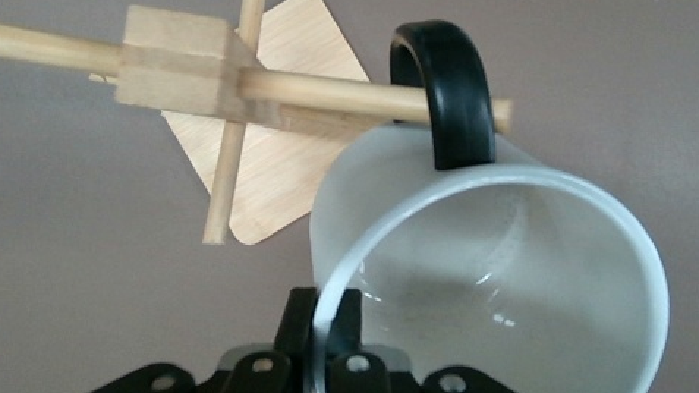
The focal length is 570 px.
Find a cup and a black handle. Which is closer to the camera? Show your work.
Cup: at (498, 266), depth ≈ 21.4 cm
Black handle: at (434, 54), depth ≈ 14.6 cm
Comparison: 14.6 < 21.4
Closer: black handle
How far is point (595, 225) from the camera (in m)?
0.164
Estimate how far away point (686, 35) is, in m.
0.501
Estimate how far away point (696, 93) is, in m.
0.500
